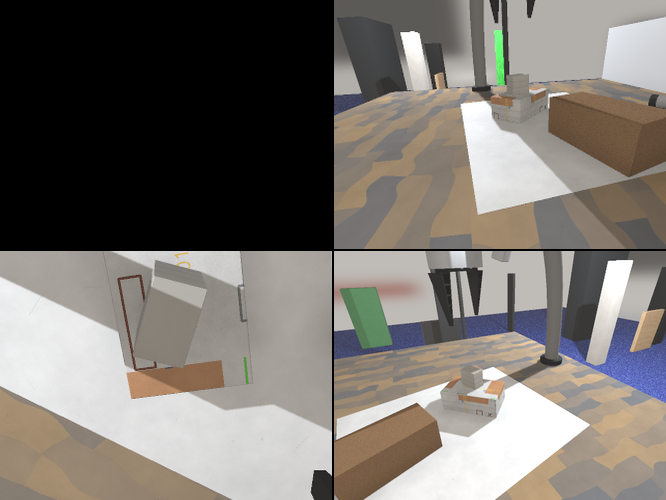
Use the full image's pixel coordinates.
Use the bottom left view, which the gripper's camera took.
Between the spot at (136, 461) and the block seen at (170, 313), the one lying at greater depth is the spot at (136, 461).
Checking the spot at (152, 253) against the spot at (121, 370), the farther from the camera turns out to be the spot at (121, 370).
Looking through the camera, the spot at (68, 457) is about 426 mm away.
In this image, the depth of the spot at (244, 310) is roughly 302 mm.
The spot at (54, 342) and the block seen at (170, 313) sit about 156 mm from each other.
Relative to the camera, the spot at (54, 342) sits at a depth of 374 mm.
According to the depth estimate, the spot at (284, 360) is 383 mm from the camera.
